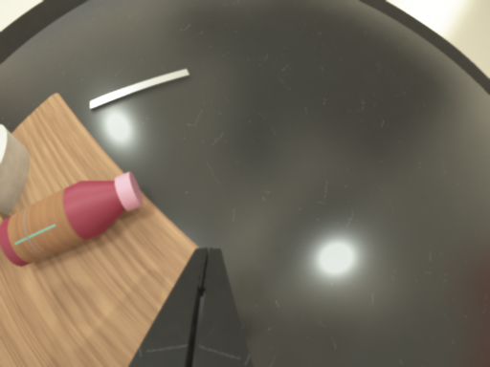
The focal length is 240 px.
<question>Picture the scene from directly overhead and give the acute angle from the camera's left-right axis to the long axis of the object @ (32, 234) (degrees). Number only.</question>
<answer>26</answer>
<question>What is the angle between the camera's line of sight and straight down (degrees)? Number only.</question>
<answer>25</answer>
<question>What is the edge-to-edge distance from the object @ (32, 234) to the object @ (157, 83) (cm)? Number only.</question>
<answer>12</answer>
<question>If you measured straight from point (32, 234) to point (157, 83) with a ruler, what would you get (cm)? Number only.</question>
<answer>22</answer>
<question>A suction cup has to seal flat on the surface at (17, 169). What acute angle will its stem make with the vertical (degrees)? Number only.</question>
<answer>90</answer>
